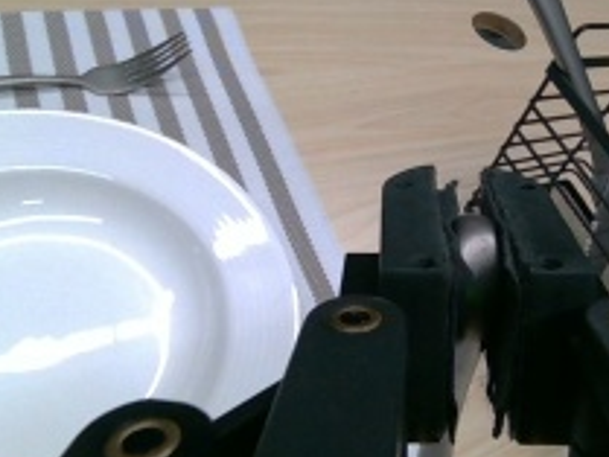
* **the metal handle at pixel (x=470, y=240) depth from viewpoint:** 3.6 in
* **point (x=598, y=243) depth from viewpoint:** 11.3 in
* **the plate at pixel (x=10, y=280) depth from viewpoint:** 11.8 in
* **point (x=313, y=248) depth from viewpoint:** 13.5 in
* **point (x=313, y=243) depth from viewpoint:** 13.6 in
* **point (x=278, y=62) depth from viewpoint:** 16.7 in
